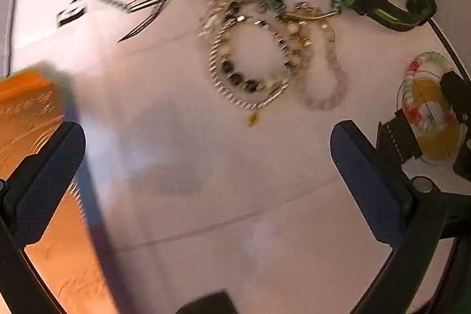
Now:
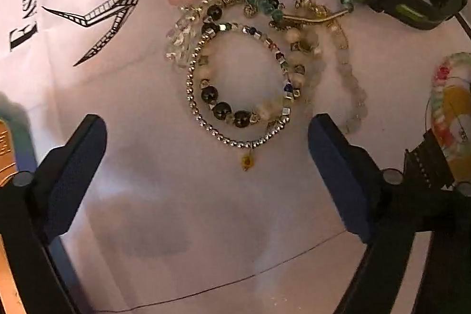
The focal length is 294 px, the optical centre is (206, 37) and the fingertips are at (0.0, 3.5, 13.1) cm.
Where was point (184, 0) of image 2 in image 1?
out of view
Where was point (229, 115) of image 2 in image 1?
[241, 83]
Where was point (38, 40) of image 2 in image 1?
[86, 20]
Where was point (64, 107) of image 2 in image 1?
[108, 74]
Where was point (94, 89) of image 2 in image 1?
[135, 60]
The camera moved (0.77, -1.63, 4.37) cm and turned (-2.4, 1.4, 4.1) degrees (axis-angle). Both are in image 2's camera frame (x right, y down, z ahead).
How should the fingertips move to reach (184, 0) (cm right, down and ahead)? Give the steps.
In image 1: out of view, so can't triangulate
Depth by eye ≈ 15.8 cm
Right of the camera = (x - centre x) · depth / focal length = (184 - 206) · 15.8 / 294 = -1.2 cm
Down from the camera = (y - centre y) · depth / focal length = (0 - 37) · 15.8 / 294 = -2.0 cm
From the fingertips = (right, down, depth) - fingertips = (-1.2, -2.0, 15.8) - (0.0, 3.5, 13.1) = (-1.2, -5.5, 2.7) cm
Would closing now pinch that exact spot? no
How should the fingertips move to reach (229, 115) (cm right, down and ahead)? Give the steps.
In image 1: (241, 83)
Lens distortion: small
Corrected for the turn = (241, 83) rotated by (2.4, -1.4, -4.1) degrees = (236, 68)
Parallax in y = 68 - 115 = -47 px
Pixels from centre = 68 - 37 = 31 px
Depth = (focal length · move down - pixels from centre · move ahead) / parallax = (294 · (-1.63) - 31 · 4.37) / (-47) = (-479.22 - 135.47) / (-47) = -614.69 / (-47) = 13.1 cm
Right of the camera = (x - centre x) · depth / focal length = (229 - 206) · 13.1 / 294 = 1.0 cm
Down from the camera = (y - centre y) · depth / focal length = (115 - 37) · 13.1 / 294 = 3.5 cm
From the fingertips = (right, down, depth) - fingertips = (1.0, 3.5, 13.1) - (0.0, 3.5, 13.1) = (1.0, 0.0, 0.0) cm
Would closing now pinch that exact spot? yes
